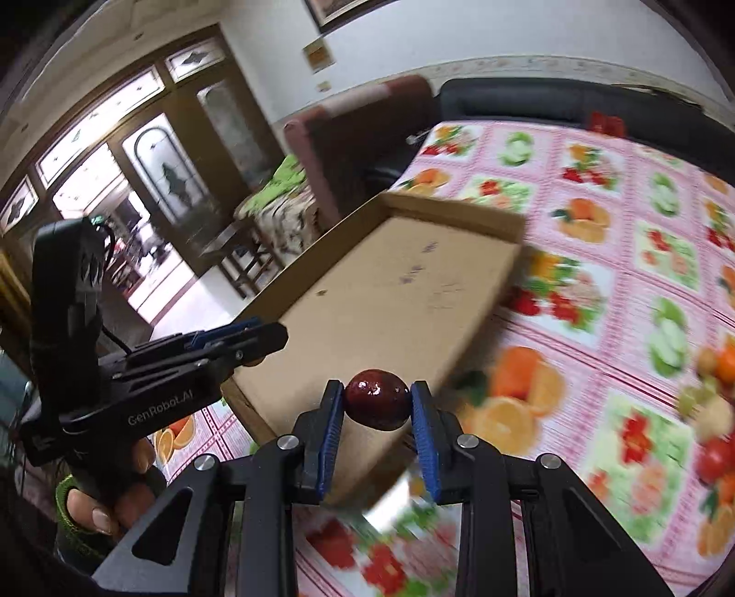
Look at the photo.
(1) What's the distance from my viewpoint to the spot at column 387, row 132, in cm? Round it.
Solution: 129
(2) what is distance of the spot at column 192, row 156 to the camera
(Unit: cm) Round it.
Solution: 205
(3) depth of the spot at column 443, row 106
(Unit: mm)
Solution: 1219
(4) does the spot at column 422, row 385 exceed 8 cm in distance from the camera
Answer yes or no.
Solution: Yes.
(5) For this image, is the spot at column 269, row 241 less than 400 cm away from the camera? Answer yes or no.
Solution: Yes.
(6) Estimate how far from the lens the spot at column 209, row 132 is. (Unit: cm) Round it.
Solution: 206
